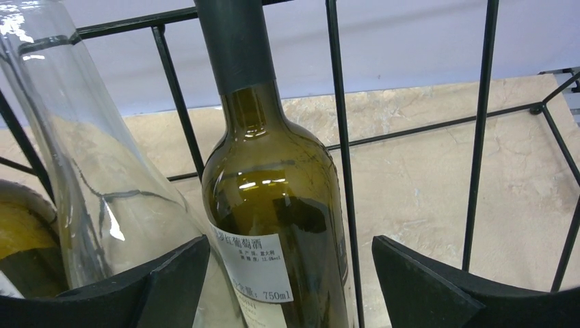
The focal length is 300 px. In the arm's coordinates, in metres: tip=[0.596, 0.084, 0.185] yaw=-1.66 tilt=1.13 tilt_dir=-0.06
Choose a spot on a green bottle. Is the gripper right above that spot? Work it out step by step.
Green bottle: at (273, 198)
Where the gripper would land: (290, 240)
Error right in the picture ≈ -0.006 m
Error up in the picture ≈ 0.016 m
Picture right, in the arm's axes = (cos(yaw), sin(yaw)) = (cos(-1.66), sin(-1.66)) = (-0.089, -0.996)
Picture up, in the arm's axes = (-sin(yaw), cos(yaw)) = (0.996, -0.089)
Move = error right × picture right + error up × picture up = -0.006 × (-0.089, -0.996) + 0.016 × (0.996, -0.089) = (0.016, 0.005) m
New position = tip + move = (0.596, 0.084) + (0.016, 0.005) = (0.612, 0.089) m
Distance to move = √(0.016² + 0.005²) = 0.017 m
Lined up (within 0.02 m)? 0.017 < 0.02, so yes
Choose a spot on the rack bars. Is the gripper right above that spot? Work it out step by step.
Rack bars: at (341, 137)
Where the gripper would land: (290, 240)
Error right in the picture ≈ 0.030 m
Error up in the picture ≈ 0.058 m
Picture right, in the arm's axes = (cos(yaw), sin(yaw)) = (cos(-1.66), sin(-1.66)) = (-0.089, -0.996)
Picture up, in the arm's axes = (-sin(yaw), cos(yaw)) = (0.996, -0.089)
Move = error right × picture right + error up × picture up = 0.030 × (-0.089, -0.996) + 0.058 × (0.996, -0.089) = (0.055, -0.035) m
New position = tip + move = (0.596, 0.084) + (0.055, -0.035) = (0.651, 0.049) m
Distance to move = √(0.055² + (-0.035)²) = 0.065 m
Lined up (within 0.02 m)? 0.065 ≥ 0.02, so no
